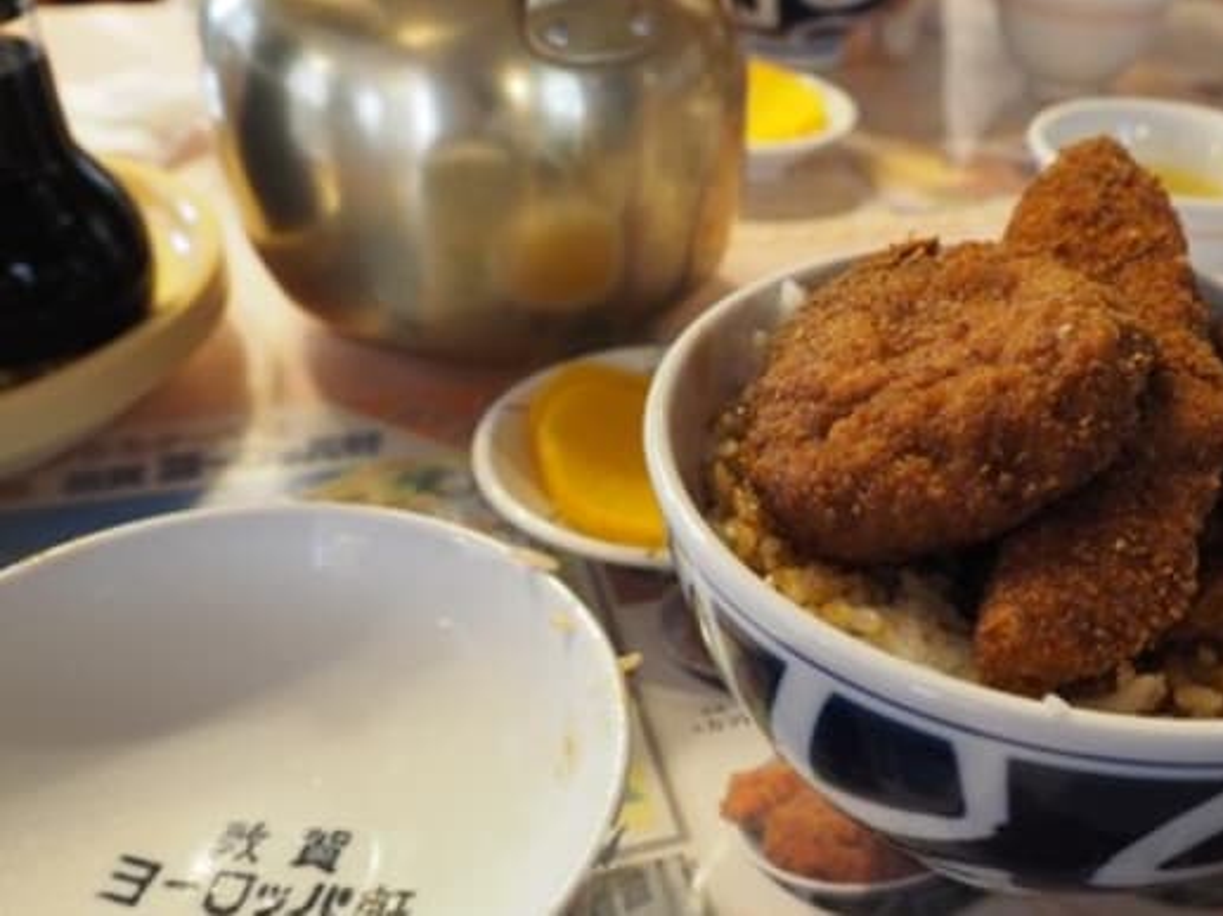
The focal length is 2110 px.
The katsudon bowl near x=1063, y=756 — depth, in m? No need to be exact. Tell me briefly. Looks like 0.36 meters.
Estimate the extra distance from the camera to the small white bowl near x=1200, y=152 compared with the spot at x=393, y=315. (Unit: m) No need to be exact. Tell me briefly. 0.15 meters more distance.
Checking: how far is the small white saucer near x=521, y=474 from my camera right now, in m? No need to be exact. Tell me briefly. Its depth is about 0.51 meters.
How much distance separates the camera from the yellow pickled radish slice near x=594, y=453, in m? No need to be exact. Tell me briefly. About 0.52 meters from the camera.
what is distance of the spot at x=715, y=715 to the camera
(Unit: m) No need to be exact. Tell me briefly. Somewhere near 0.47 meters.
